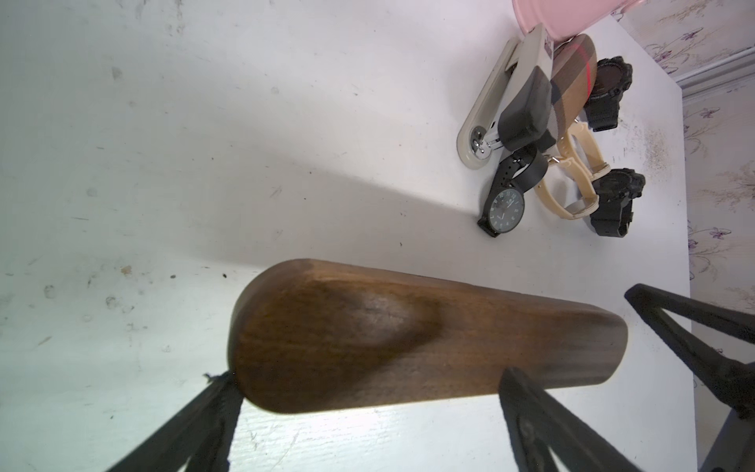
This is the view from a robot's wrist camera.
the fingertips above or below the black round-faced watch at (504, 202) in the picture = below
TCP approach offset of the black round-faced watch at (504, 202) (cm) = 16.3
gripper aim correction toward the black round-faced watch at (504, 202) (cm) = 12.0 to the right and 0.3 up
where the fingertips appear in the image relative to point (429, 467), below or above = above
